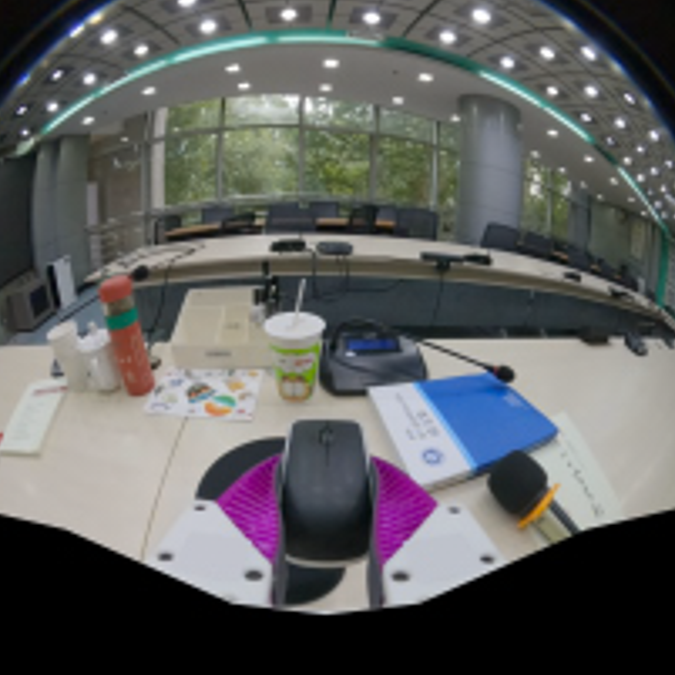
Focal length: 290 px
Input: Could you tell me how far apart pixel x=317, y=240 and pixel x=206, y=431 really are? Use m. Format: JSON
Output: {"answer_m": 1.8}
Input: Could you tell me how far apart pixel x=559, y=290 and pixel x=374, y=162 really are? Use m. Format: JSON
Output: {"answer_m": 3.9}
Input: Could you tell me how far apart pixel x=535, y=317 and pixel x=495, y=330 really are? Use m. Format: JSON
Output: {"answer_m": 0.5}
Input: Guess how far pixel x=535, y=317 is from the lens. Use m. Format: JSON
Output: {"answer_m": 2.3}
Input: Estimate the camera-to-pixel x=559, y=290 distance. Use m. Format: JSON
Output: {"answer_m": 1.8}
